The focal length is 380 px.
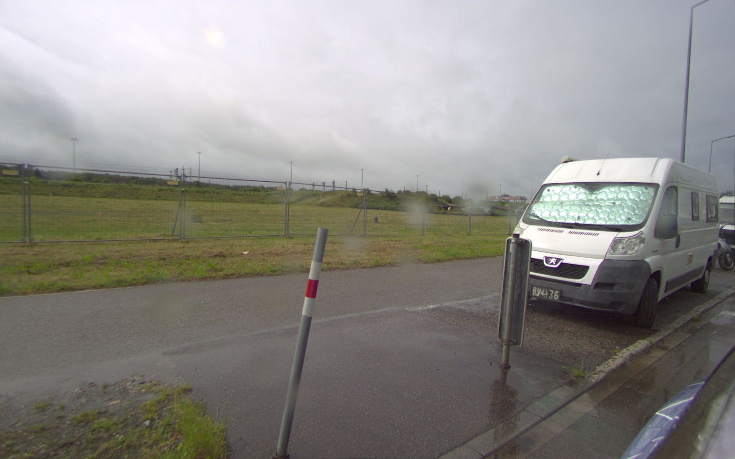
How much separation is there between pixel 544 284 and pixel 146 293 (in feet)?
18.8

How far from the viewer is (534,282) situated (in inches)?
221

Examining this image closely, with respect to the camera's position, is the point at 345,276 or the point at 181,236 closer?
the point at 345,276

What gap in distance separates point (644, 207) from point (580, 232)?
944mm

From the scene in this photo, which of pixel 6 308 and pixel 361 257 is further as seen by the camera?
pixel 361 257

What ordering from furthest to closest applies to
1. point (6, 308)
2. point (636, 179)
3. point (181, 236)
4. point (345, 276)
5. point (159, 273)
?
1. point (181, 236)
2. point (345, 276)
3. point (159, 273)
4. point (636, 179)
5. point (6, 308)

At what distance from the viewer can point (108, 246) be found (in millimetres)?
9679

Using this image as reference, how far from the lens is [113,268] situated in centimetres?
680

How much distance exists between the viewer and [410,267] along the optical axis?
8.93 meters

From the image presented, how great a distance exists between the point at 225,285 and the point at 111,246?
219 inches

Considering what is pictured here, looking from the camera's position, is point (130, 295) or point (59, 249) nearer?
point (130, 295)

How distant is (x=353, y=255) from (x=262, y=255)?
231cm

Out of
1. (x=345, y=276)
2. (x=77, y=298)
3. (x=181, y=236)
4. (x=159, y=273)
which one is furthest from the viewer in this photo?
(x=181, y=236)

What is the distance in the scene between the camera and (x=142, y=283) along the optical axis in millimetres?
5964

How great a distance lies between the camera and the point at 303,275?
726 centimetres

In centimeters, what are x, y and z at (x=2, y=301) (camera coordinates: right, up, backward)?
(-449, -92, -473)

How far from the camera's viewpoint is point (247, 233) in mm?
14016

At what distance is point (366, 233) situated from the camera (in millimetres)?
17433

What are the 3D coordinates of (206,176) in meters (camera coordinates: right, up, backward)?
(-4.84, 1.43, -11.77)

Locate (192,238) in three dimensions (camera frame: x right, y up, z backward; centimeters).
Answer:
(-521, -41, -1163)

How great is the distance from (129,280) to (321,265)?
3.49 meters

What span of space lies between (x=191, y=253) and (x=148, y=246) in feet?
7.69

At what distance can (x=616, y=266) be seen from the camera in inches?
192
